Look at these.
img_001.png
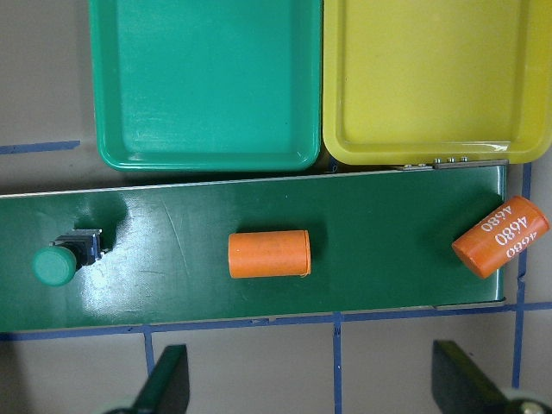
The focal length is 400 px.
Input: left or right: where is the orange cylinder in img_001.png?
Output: Right.
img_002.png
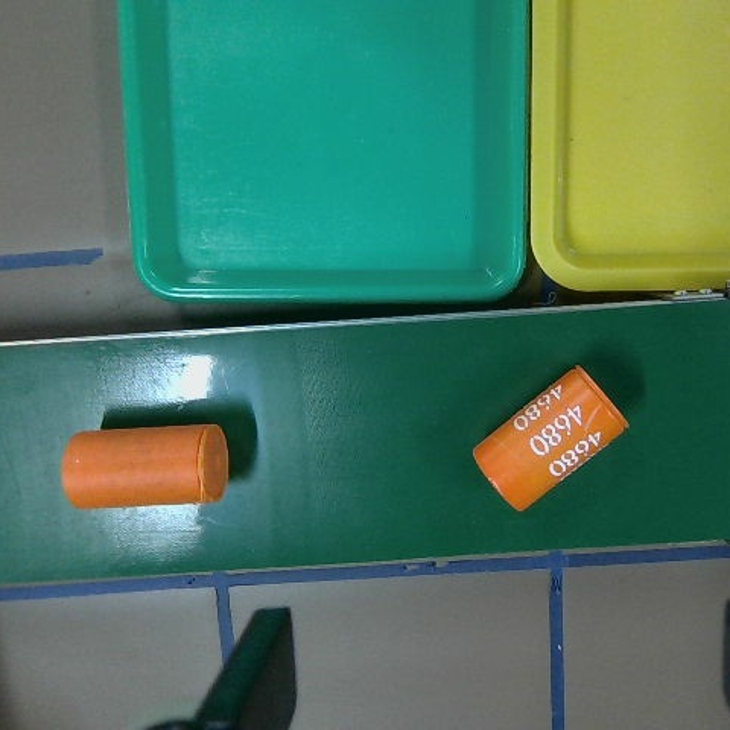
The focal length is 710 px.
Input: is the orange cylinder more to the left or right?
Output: Right.
